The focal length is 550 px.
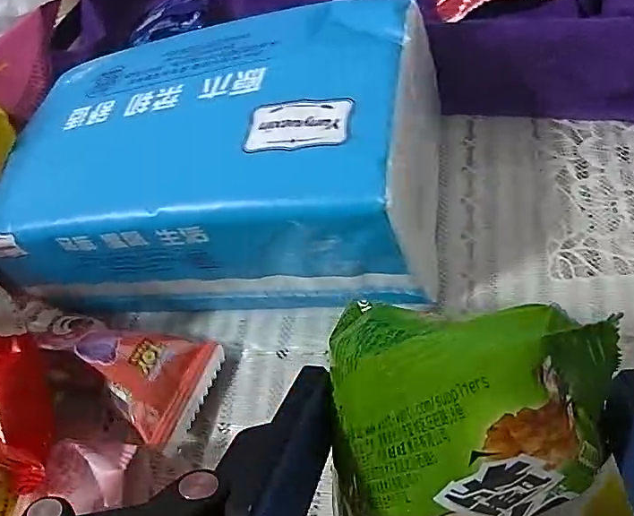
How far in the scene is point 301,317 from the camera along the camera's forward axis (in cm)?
17.1

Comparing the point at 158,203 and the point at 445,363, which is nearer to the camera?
the point at 445,363

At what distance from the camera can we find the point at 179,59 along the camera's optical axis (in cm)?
16.7

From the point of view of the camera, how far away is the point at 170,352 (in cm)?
16.8

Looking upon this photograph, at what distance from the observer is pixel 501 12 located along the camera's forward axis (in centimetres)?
21.4

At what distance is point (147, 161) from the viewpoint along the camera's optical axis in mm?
146

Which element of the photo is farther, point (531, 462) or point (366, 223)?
point (366, 223)

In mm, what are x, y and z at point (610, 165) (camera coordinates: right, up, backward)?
(96, 31, -163)

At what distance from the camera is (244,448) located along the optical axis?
91 millimetres

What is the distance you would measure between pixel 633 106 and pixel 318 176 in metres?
0.121

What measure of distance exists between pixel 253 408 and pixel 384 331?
0.070m

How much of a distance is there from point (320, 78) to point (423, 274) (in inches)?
2.29

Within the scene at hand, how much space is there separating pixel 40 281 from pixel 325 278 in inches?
4.31

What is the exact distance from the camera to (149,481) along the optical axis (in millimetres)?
155

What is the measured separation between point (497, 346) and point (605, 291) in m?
0.071

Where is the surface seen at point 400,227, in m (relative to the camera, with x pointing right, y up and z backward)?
(0.019, 0.007, -0.123)

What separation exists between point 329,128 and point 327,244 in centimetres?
2.7

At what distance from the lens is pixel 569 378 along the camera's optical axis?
0.091 metres

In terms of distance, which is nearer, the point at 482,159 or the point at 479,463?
the point at 479,463

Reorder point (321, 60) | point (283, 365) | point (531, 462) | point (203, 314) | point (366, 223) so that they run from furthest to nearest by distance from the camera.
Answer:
point (203, 314)
point (283, 365)
point (321, 60)
point (366, 223)
point (531, 462)

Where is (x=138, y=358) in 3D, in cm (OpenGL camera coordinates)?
(-5.7, -3.0, -16.3)

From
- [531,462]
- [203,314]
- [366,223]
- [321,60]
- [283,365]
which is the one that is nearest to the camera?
[531,462]

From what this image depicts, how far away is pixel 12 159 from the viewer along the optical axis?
178 millimetres
